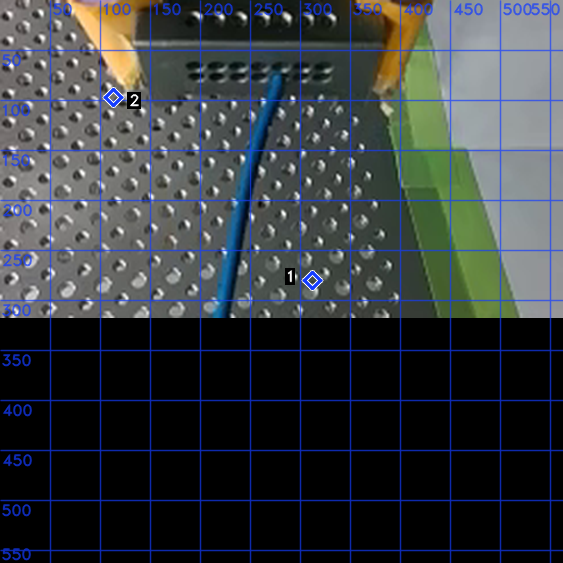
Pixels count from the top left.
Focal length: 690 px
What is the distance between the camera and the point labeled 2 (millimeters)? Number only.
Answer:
447
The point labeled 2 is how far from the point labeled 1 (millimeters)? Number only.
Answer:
174
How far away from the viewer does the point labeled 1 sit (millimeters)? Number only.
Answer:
414
